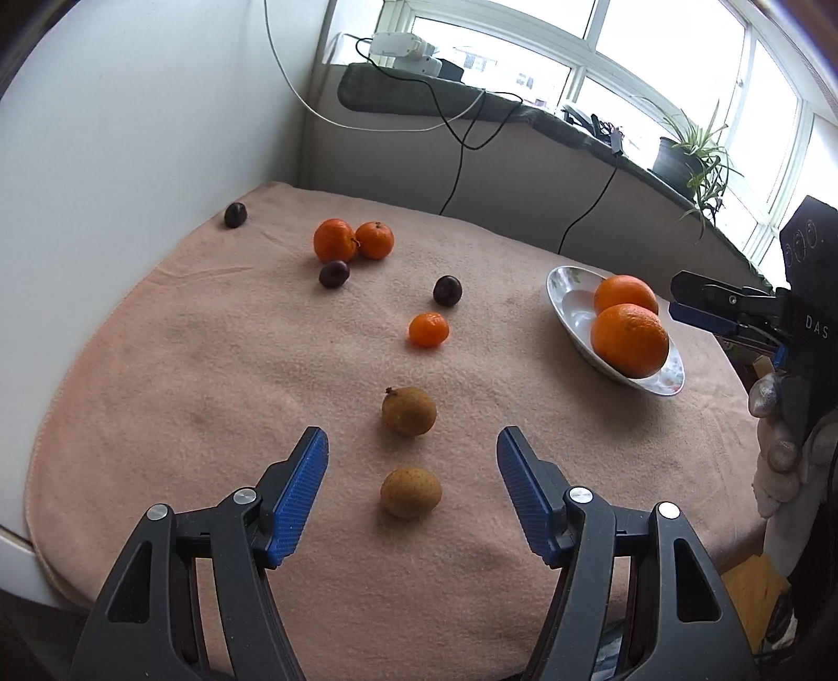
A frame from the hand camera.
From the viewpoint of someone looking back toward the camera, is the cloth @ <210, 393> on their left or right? right
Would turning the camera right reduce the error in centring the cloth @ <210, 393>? no
